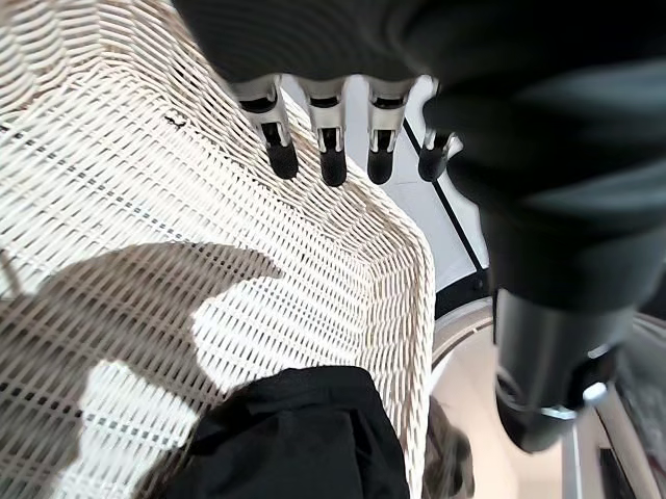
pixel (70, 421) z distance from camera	7 inches
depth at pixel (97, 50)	9 inches
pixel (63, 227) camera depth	8 inches
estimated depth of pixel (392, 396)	10 inches
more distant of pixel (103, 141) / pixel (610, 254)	pixel (103, 141)
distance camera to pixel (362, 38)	3 inches
